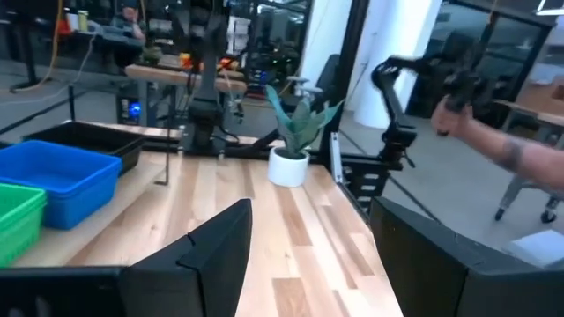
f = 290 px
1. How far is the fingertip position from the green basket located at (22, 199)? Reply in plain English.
40.5 centimeters away.
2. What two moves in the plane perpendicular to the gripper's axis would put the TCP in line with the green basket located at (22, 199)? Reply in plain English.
It's 33.0 centimeters left and 10.6 centimeters down.
